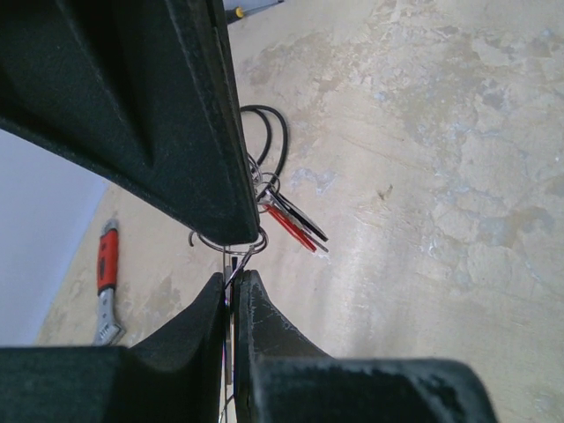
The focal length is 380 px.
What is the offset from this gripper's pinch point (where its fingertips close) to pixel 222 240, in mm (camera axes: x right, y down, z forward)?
(0, -17, -37)

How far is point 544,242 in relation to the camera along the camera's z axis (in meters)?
0.277

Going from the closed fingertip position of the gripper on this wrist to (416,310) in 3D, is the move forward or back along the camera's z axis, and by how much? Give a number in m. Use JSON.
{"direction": "forward", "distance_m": 0.152}

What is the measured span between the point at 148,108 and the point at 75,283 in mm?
598

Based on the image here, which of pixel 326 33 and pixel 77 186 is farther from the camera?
pixel 77 186

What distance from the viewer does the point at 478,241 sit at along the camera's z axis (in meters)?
0.300

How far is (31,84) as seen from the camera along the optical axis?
0.085 metres

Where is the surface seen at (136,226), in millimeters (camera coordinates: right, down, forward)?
(-223, 22, 564)

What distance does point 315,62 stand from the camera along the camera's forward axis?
0.512 metres

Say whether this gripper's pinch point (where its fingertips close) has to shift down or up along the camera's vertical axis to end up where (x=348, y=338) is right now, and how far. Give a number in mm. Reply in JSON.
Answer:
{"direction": "down", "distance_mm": 80}

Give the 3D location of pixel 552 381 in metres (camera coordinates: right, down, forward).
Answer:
(0.165, 0.104, 0.240)

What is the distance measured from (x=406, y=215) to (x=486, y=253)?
7.1cm

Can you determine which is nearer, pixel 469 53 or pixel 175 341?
pixel 175 341

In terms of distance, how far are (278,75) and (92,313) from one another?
0.433 metres

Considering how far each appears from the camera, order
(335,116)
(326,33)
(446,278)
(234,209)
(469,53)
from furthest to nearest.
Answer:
1. (326,33)
2. (335,116)
3. (469,53)
4. (446,278)
5. (234,209)

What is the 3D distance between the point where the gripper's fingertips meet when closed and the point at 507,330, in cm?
21.3

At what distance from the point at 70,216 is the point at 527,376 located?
27.01 inches

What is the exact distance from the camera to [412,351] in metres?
0.288

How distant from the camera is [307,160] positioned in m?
0.435

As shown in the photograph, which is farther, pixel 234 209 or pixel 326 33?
pixel 326 33

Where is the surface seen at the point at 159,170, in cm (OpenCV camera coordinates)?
(-3.2, -1.1, 9.8)

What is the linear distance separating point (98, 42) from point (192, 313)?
0.068 metres

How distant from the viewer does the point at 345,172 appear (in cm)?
40.0

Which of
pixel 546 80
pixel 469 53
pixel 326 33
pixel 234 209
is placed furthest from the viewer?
pixel 326 33

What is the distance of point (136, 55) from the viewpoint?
3.24 inches

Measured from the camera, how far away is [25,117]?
89 millimetres

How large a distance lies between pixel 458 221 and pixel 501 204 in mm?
33
